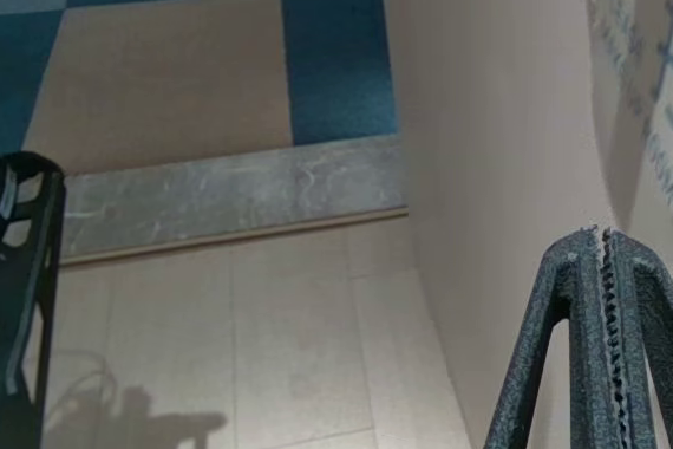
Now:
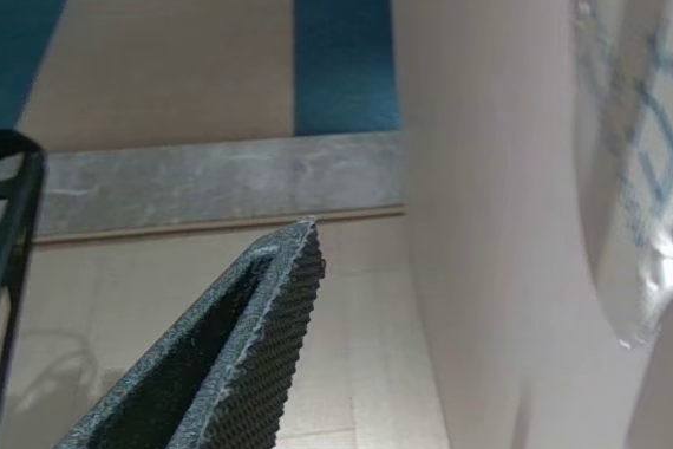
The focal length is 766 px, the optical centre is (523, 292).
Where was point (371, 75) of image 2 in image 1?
[364, 80]
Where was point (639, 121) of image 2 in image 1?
[661, 79]
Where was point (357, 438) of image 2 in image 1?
[377, 437]
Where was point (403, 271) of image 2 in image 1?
[410, 271]
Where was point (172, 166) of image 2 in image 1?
[176, 182]
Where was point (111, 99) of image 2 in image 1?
[110, 121]
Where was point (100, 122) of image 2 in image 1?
[101, 144]
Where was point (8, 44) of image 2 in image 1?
[5, 73]
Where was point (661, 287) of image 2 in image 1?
out of view
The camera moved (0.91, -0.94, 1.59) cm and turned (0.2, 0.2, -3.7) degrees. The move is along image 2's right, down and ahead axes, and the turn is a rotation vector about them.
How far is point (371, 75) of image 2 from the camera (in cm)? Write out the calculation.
Match in image 1: (364, 80)
Lens distortion: small
Without the rotation = (364, 80) rotated by (-0.2, -0.2, 3.7) degrees = (375, 73)
Parallax in x = 375 - 371 = 4 px, too small to triangulate
Depth: about 175.5 cm
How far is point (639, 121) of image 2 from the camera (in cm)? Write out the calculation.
Match in image 1: (661, 79)
Lens distortion: small
Without the rotation = (661, 79) rotated by (-0.2, -0.2, 3.7) degrees = (671, 91)
Parallax in x = 671 - 639 = 32 px
Pixels from centre = 671 - 523 = 148 px
Depth = (focal length * move right - pixels from centre * move ahead) / parallax = (766 * 0.91 - 148 * 1.59) / 32 = (697.06 - 235.32) / 32 = 461.74 / 32 = 14.4 cm
